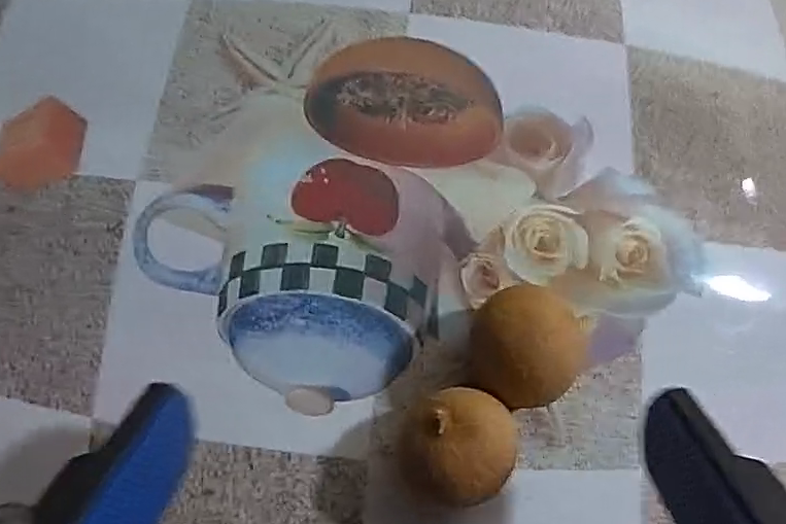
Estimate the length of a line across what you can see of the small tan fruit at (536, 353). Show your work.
Actual size ≈ 2.6 cm
Endpoints: (476, 313), (575, 379)
Size in pixels = sqrt((575 - 476)^2 + (379 - 313)^2) = 119 px
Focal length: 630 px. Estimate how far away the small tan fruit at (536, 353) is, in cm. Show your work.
Depth = focal length * actual size / size in pixels = 630 * 2.6 / 119 = 13.8 cm
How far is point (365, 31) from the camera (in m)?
0.179
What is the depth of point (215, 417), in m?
0.137
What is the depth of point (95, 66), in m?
0.167
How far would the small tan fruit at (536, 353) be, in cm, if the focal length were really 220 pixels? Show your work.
Depth = focal length * actual size / size in pixels = 220 * 2.6 / 119 = 4.8 cm
